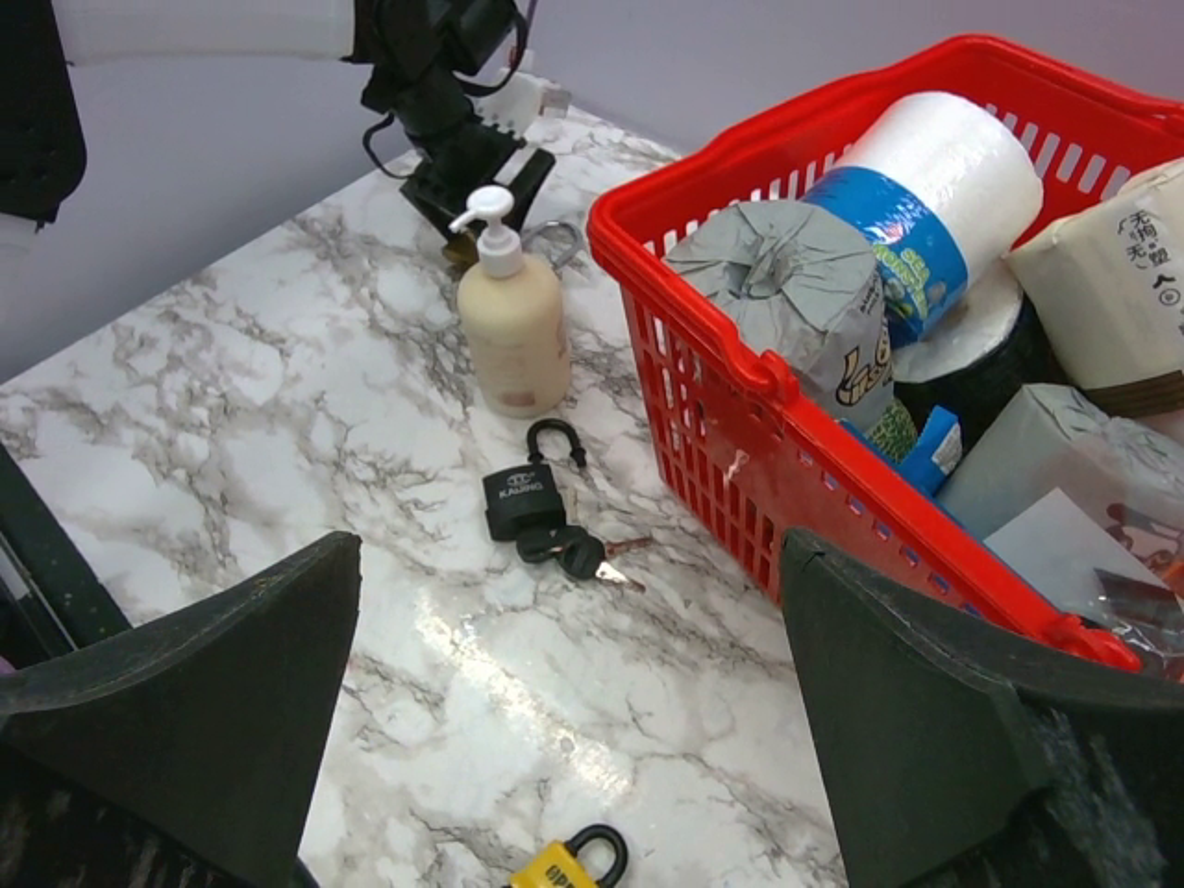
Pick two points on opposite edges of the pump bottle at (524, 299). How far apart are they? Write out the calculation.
Actual span ≈ 7.5 cm
Edge pixels: (458, 308), (561, 295)
Span in the image = √((561 - 458)² + (308 - 295)²) = 104 px
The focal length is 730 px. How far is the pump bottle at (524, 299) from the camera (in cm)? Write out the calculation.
Depth = focal length × actual span / span in the image = 730 × 7.5 / 104 = 52.6 cm
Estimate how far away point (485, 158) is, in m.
0.623
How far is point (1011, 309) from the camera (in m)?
0.418
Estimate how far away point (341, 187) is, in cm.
85.8
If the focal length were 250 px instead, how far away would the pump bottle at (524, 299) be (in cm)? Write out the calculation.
Depth = focal length × actual span / span in the image = 250 × 7.5 / 104 = 18.0 cm
